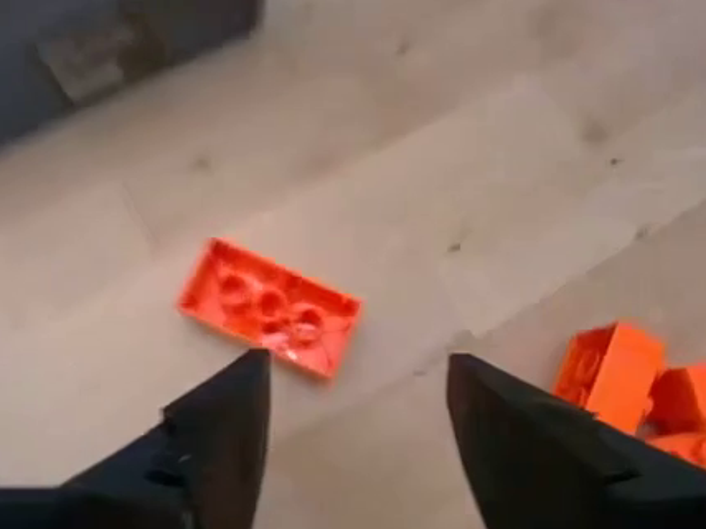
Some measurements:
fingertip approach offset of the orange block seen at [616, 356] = 7.9 centimeters
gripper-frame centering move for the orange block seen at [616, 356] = 10.3 centimeters to the right; 3.5 centimeters down
